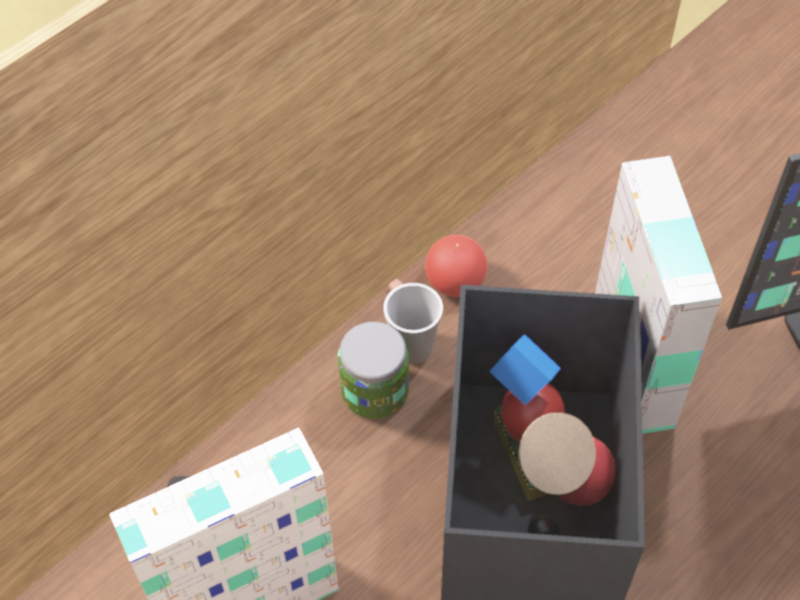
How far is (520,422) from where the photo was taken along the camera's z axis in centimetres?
151.0

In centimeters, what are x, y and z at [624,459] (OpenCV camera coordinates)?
(25.0, 17.8, 145.9)

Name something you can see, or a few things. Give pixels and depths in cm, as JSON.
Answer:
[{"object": "jar", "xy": [373, 370], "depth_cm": 155.0}, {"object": "box", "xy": [662, 282], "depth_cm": 138.5}]

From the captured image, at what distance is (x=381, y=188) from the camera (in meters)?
2.225

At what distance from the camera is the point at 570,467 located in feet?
4.767

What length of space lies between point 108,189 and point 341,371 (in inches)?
15.46

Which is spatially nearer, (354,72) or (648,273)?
(648,273)

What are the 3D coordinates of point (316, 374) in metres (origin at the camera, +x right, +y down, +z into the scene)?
(-0.106, 0.095, 1.666)

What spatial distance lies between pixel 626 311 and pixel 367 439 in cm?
36.2

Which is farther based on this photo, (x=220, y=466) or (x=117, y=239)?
(x=117, y=239)

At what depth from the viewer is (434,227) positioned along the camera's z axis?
2.479 meters

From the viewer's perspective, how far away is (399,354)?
1.562m

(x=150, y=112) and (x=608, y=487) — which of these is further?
(x=150, y=112)

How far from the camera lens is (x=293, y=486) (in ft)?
4.077

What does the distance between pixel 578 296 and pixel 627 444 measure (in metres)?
0.172

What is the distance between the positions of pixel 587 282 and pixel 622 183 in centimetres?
27.7

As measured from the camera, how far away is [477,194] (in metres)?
2.533

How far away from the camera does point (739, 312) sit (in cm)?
149.3
